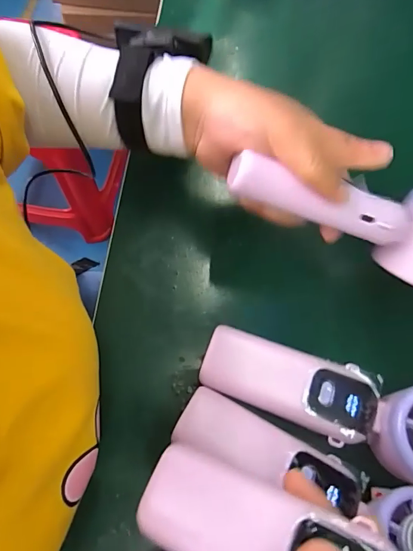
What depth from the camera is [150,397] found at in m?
0.278

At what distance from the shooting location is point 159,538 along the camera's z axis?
0.182 meters

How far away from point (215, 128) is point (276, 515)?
0.205 meters

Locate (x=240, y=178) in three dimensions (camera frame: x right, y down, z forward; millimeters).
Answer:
(17, -57, 231)

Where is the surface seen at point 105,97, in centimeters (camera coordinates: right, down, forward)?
(-7.1, -12.1, 25.4)

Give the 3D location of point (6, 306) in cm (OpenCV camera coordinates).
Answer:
(-9.6, 1.5, 17.6)

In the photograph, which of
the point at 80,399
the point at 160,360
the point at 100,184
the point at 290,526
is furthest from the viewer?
the point at 100,184

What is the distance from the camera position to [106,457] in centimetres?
26.7

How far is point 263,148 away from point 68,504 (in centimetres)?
21.8

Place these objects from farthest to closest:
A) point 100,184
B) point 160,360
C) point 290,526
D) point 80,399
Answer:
point 100,184 > point 160,360 > point 80,399 > point 290,526

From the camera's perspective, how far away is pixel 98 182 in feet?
3.164

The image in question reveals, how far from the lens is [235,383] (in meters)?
0.263

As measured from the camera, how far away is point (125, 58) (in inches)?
9.84

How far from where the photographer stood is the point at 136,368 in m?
0.285

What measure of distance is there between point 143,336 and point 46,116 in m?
0.179

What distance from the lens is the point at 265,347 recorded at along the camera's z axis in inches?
10.58

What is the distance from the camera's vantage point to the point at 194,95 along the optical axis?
0.808ft

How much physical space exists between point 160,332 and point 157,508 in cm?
12.2

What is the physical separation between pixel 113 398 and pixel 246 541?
0.455 feet

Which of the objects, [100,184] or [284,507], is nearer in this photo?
[284,507]

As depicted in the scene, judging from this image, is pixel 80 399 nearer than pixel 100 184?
Yes

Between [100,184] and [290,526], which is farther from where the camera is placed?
[100,184]

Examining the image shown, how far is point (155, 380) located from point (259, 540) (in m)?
0.130
